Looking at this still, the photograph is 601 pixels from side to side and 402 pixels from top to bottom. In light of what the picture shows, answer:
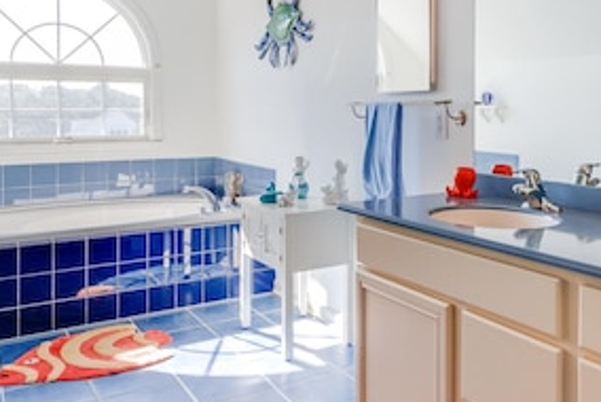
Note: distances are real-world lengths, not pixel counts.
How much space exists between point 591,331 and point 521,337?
214 mm

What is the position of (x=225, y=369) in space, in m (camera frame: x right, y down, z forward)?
(-0.30, 0.72, 2.98)

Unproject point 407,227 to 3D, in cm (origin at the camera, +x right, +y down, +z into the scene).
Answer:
(32, 8, 187)

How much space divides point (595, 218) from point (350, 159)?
5.19ft

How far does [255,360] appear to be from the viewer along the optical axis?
121 inches

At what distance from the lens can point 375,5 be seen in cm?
288

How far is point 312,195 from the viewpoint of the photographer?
354cm

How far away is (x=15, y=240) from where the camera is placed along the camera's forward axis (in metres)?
3.44

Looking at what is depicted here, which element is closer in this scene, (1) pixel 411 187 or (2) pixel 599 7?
(2) pixel 599 7

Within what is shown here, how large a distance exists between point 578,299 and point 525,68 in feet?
3.49

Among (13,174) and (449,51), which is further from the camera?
(13,174)

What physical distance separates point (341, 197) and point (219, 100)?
200 cm

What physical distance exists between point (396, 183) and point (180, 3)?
2710mm

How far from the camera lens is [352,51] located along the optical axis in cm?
313

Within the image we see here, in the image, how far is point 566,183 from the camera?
6.55 feet

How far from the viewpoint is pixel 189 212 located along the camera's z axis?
446cm

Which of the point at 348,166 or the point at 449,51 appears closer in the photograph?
the point at 449,51

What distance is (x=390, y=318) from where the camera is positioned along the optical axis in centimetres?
199

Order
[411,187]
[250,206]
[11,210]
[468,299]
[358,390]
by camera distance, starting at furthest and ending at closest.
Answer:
[11,210]
[250,206]
[411,187]
[358,390]
[468,299]

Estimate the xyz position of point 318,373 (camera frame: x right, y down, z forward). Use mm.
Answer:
(100, 744, 2898)

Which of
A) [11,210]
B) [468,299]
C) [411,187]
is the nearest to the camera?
[468,299]

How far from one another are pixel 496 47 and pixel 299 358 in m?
1.70

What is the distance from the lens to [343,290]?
10.9 feet
